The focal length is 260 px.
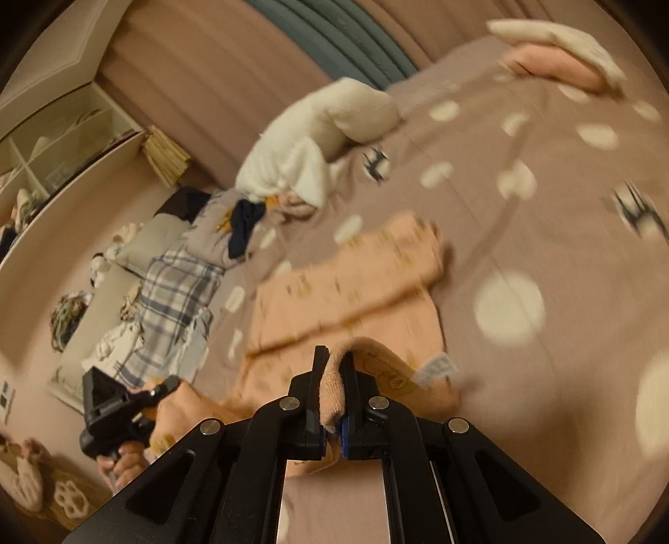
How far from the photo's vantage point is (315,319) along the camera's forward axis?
1.065 feet

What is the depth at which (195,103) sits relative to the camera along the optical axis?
100.8 cm

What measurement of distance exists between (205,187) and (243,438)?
1759mm

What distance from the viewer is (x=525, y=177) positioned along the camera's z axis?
229 mm

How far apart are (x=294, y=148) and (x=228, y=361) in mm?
490

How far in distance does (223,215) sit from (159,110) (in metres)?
0.986

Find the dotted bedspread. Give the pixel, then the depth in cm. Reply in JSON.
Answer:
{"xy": [544, 234], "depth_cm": 18.3}

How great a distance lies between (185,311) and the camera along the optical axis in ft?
2.471

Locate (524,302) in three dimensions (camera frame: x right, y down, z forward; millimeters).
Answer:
(157, 13, 170)

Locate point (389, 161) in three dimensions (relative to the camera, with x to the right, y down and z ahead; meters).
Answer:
(0.112, -0.253, 0.469)

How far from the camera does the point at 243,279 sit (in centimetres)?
63.9

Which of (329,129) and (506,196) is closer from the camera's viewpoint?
(506,196)

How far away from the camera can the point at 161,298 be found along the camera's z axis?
75.0cm

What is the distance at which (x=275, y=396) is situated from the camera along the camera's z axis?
12.10 inches

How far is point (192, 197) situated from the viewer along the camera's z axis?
1.230 m

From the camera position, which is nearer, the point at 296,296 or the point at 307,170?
the point at 296,296

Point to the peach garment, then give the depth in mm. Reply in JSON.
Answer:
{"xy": [347, 289], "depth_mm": 322}

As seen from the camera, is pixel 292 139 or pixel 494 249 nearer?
pixel 494 249

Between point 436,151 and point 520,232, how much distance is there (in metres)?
0.275
